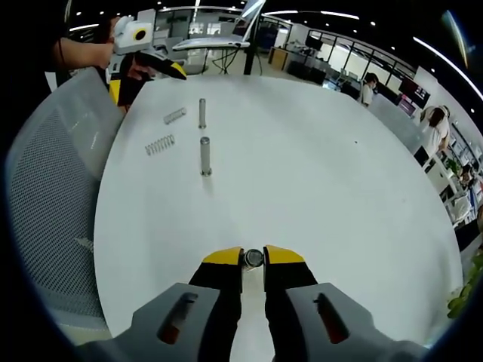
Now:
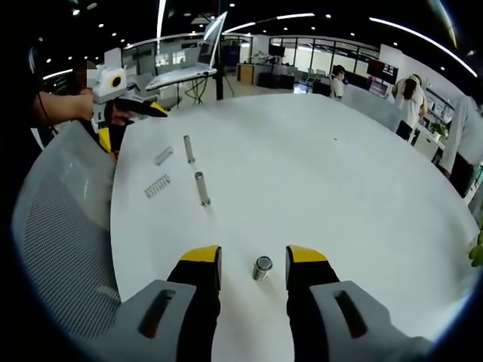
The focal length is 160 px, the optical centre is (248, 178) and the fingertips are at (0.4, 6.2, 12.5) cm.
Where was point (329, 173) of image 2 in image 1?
[342, 175]
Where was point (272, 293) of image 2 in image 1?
[255, 290]
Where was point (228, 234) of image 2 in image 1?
[221, 213]
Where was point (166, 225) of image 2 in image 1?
[158, 187]
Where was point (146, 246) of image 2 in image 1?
[133, 206]
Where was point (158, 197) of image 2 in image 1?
[158, 157]
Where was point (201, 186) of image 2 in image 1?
[205, 153]
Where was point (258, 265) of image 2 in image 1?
[247, 259]
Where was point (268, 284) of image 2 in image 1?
[251, 280]
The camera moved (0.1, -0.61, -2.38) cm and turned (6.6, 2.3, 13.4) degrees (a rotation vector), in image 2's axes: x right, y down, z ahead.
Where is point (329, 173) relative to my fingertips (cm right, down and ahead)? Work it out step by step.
In image 1: (342, 175)
Lens distortion: too large to triangulate
Estimated depth: about 30.6 cm
Right of the camera: about 17.0 cm
Down from the camera: about -1.0 cm
From the fingertips = (right, down, depth) - fingertips = (17.0, -1.0, 30.6) - (0.4, 6.2, 12.5) = (16.6, -7.2, 18.1) cm
If I closed now, would that point be between the fingertips? no
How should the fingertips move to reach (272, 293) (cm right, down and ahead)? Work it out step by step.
In image 1: (255, 290)
Lens distortion: too large to triangulate
Estimated depth: about 14.6 cm
Right of the camera: about 2.8 cm
Down from the camera: about 13.1 cm
From the fingertips = (right, down, depth) - fingertips = (2.8, 13.1, 14.6) - (0.4, 6.2, 12.5) = (2.4, 6.9, 2.1) cm
If I closed now, would that point be between the fingertips? no
